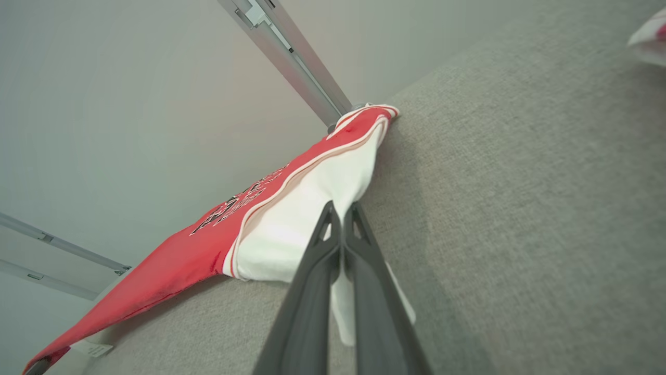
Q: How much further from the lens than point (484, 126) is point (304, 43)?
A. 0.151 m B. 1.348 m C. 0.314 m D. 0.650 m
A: C
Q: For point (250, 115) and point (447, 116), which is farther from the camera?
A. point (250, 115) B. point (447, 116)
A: A
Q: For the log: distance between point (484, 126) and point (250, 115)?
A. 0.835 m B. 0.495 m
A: B
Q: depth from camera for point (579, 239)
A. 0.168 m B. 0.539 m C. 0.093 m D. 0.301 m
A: C
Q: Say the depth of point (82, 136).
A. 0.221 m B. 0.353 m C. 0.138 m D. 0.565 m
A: D
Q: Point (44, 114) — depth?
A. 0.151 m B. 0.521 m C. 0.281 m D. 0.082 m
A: B
